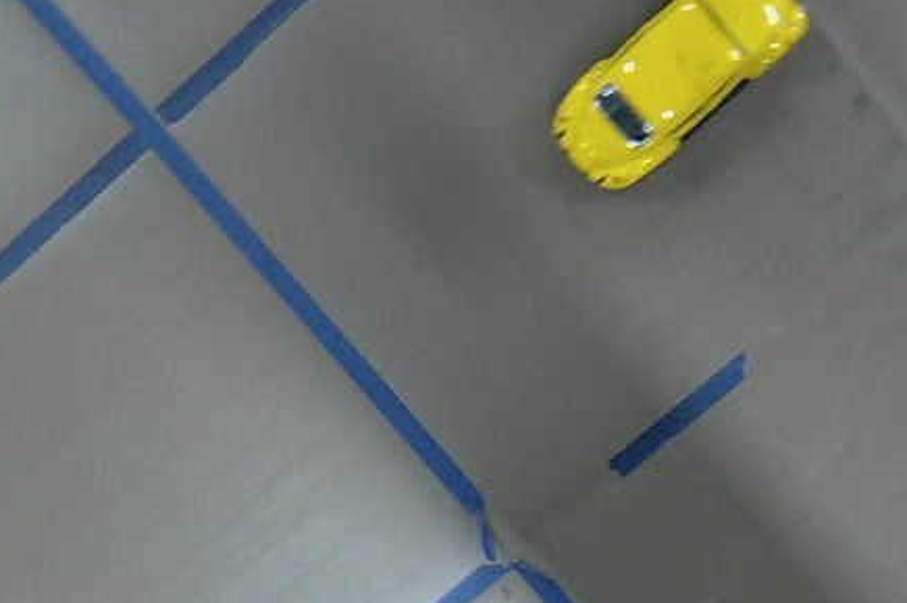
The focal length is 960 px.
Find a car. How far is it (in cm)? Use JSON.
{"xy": [683, 67], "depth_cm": 37.8}
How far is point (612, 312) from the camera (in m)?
0.416
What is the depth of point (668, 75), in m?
0.379
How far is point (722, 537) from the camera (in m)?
0.428
